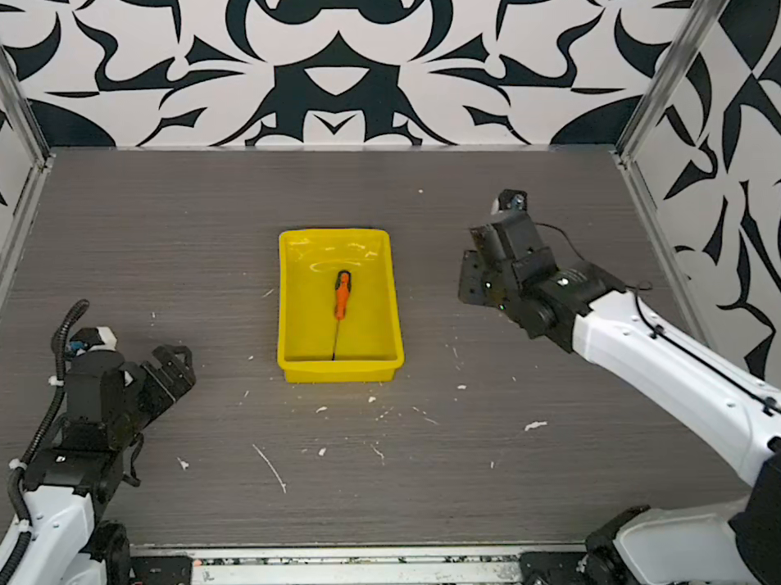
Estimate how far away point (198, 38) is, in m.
1.09
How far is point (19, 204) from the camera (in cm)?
122.3
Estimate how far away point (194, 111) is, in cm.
121.3
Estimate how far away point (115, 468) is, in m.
0.65
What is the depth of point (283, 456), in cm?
86.2
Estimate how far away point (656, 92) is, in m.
1.15
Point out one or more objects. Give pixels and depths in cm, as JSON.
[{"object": "orange handled screwdriver", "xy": [343, 283], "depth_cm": 100.7}, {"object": "yellow plastic bin", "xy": [339, 321], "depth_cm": 98.3}]
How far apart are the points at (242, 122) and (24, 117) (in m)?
0.41
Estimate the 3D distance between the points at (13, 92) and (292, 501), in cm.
85.8
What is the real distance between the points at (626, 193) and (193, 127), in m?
0.85
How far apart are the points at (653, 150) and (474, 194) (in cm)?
36.8
